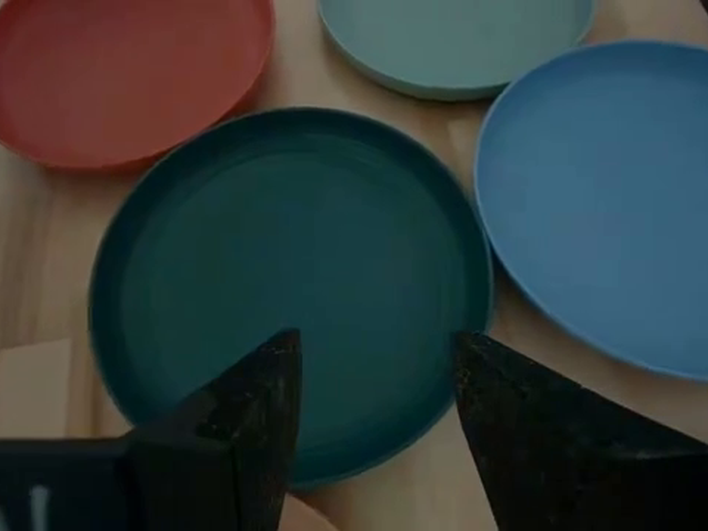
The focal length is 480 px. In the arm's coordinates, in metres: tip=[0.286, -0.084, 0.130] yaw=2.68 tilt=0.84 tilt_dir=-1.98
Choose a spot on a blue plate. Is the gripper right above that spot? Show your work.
Blue plate: pixel (643, 155)
Spot straight below the gripper: (381, 435)
Error right in the image ≈ 0.160 m
Error up in the image ≈ 0.153 m
Image right, in the arm's axes = (cos(yaw), sin(yaw)) = (cos(2.68), sin(2.68)) = (-0.895, 0.445)
Image up, in the arm's axes = (-sin(yaw), cos(yaw)) = (-0.445, -0.895)
Move = error right * image right + error up * image up = 0.160 * (-0.895, 0.445) + 0.153 * (-0.445, -0.895) = (-0.211, -0.066) m
Goal = tip + move = (0.286, -0.084) + (-0.211, -0.066) = (0.075, -0.150) m
Length of the move = sqrt((-0.211)^2 + (-0.066)^2) = 0.221 m
Lined up (within 0.02 m)? 0.221 >= 0.02, so no
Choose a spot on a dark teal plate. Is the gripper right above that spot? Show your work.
Dark teal plate: pixel (297, 223)
Spot straight below the gripper: (381, 435)
Error right in the image ≈ -0.041 m
Error up in the image ≈ 0.115 m
Image right, in the arm's axes = (cos(yaw), sin(yaw)) = (cos(2.68), sin(2.68)) = (-0.895, 0.445)
Image up, in the arm's axes = (-sin(yaw), cos(yaw)) = (-0.445, -0.895)
Move = error right * image right + error up * image up = -0.041 * (-0.895, 0.445) + 0.115 * (-0.445, -0.895) = (-0.014, -0.121) m
Goal = tip + move = (0.286, -0.084) + (-0.014, -0.121) = (0.272, -0.205) m
Length of the move = sqrt((-0.014)^2 + (-0.121)^2) = 0.122 m
Lined up (within 0.02 m)? 0.122 >= 0.02, so no
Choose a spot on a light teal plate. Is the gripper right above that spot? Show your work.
Light teal plate: pixel (444, 50)
Spot straight below the gripper: (381, 435)
Error right in the image ≈ 0.054 m
Error up in the image ≈ 0.247 m
Image right, in the arm's axes = (cos(yaw), sin(yaw)) = (cos(2.68), sin(2.68)) = (-0.895, 0.445)
Image up, in the arm's axes = (-sin(yaw), cos(yaw)) = (-0.445, -0.895)
Move = error right * image right + error up * image up = 0.054 * (-0.895, 0.445) + 0.247 * (-0.445, -0.895) = (-0.158, -0.197) m
Goal = tip + move = (0.286, -0.084) + (-0.158, -0.197) = (0.128, -0.281) m
Length of the move = sqrt((-0.158)^2 + (-0.197)^2) = 0.253 m
Lined up (within 0.02 m)? 0.253 >= 0.02, so no
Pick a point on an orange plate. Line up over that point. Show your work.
Orange plate: pixel (106, 75)
Spot straight below the gripper: (381, 435)
Error right in the image ≈ -0.178 m
Error up in the image ≈ 0.240 m
Image right, in the arm's axes = (cos(yaw), sin(yaw)) = (cos(2.68), sin(2.68)) = (-0.895, 0.445)
Image up, in the arm's axes = (-sin(yaw), cos(yaw)) = (-0.445, -0.895)
Move = error right * image right + error up * image up = -0.178 * (-0.895, 0.445) + 0.240 * (-0.445, -0.895) = (0.053, -0.294) m
Goal = tip + move = (0.286, -0.084) + (0.053, -0.294) = (0.339, -0.378) m
Length of the move = sqrt(0.053^2 + (-0.294)^2) = 0.299 m
Already lined up (within 0.02 m)? 0.299 >= 0.02, so no
